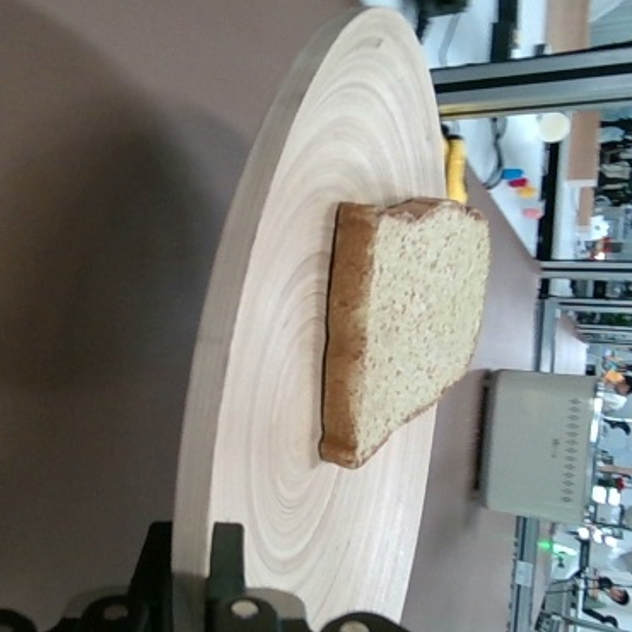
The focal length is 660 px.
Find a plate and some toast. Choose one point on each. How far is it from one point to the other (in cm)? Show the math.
Plate: at (272, 482), depth ≈ 23.9 cm
Toast: at (402, 321), depth ≈ 29.4 cm
Difference in the image plane ≈ 8.5 cm
Depth difference = 29.4 − 23.9 = 5.5 cm
Distance = √(difference in the image plane² + depth difference²) = √(8.5² + 5.5²) = 10.1 cm
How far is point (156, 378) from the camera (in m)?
0.331
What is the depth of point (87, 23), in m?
0.275
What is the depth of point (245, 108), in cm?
38.7
